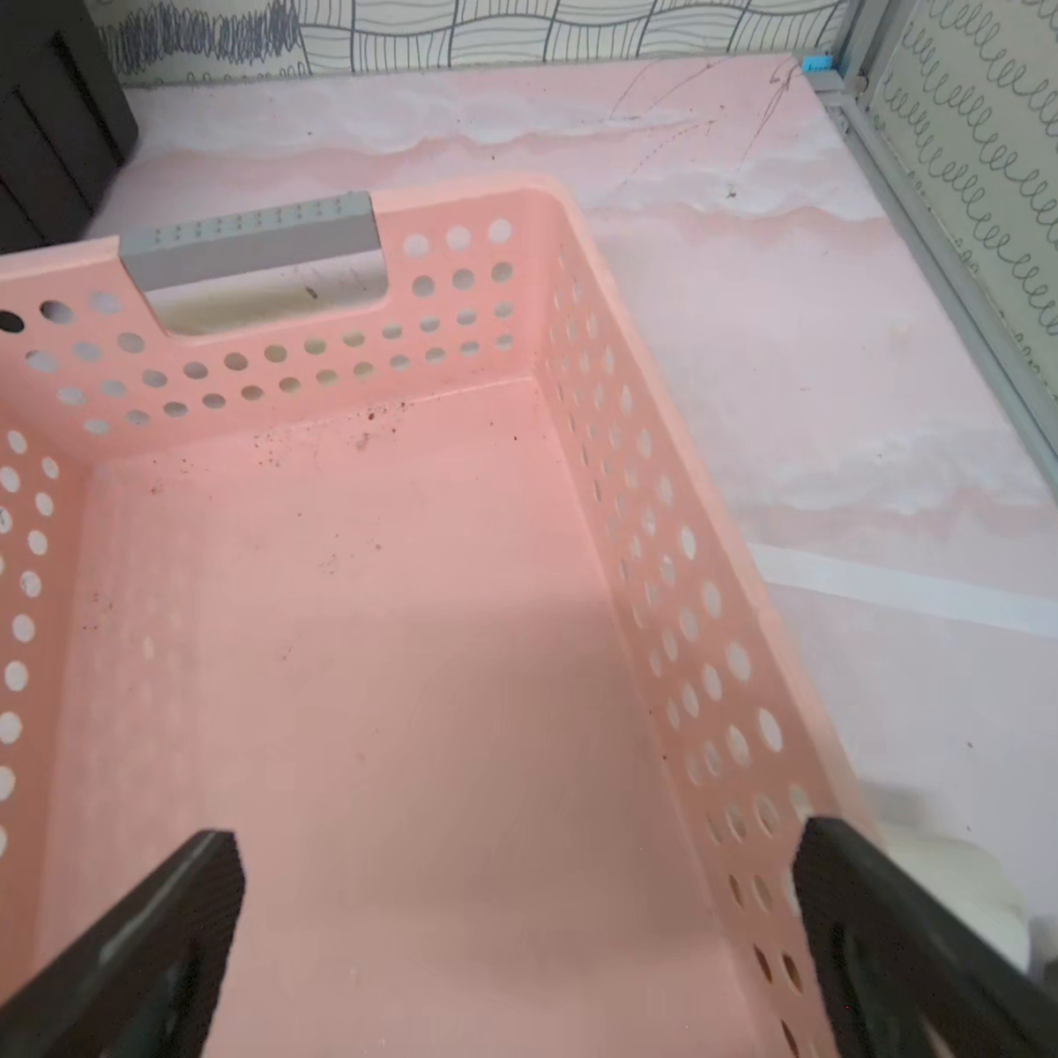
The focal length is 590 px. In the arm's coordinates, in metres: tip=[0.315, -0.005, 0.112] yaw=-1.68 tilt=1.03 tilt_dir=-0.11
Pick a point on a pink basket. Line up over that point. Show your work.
Pink basket: pixel (329, 585)
Where the gripper would land: (511, 884)
Error right in the image ≈ -0.069 m
Error up in the image ≈ 0.089 m
Image right, in the arm's axes = (cos(yaw), sin(yaw)) = (cos(-1.68), sin(-1.68)) = (-0.109, -0.994)
Image up, in the arm's axes = (-sin(yaw), cos(yaw)) = (0.994, -0.109)
Move = error right × image right + error up × image up = -0.069 × (-0.109, -0.994) + 0.089 × (0.994, -0.109) = (0.096, 0.059) m
Goal = tip + move = (0.315, -0.005) + (0.096, 0.059) = (0.411, 0.054) m
Distance to move = √(0.096² + 0.059²) = 0.113 m
Lined up to begin with (within 0.02 m)? 0.113 ≥ 0.02, so no
